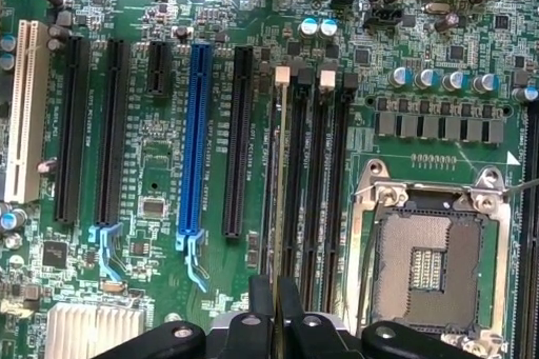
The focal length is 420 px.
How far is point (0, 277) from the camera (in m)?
0.21
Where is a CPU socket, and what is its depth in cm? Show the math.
Position in the image: (430, 267)
Edge pixels: (349, 254), (508, 264)
Size in the image = √((508 - 349)² + (264 - 254)²) = 159 px
Actual size ≈ 7.7 cm
Distance = focal length · actual size / size in the image = 420 · 7.7 / 159 = 20.3 cm
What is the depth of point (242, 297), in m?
0.20
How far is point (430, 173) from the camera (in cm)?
20.1
